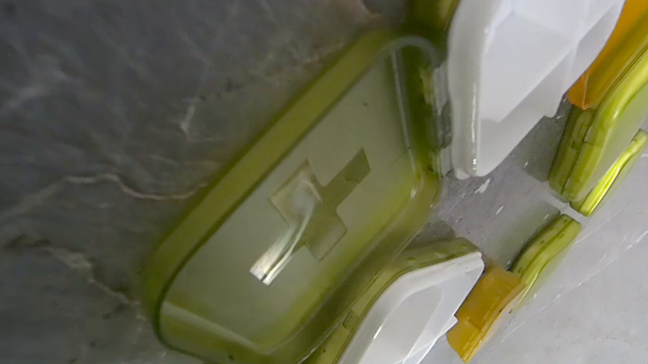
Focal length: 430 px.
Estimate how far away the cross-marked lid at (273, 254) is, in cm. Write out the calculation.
Actual span ≈ 6.9 cm
Edge pixels: (187, 353), (408, 101)
Span in pixels = √((408 - 187)² + (353 - 101)²) = 335 px
Distance = focal length · actual span / span in pixels = 430 · 6.9 / 335 = 8.9 cm
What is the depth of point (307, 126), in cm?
7.9
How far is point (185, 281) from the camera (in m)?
0.08
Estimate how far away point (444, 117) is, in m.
0.10
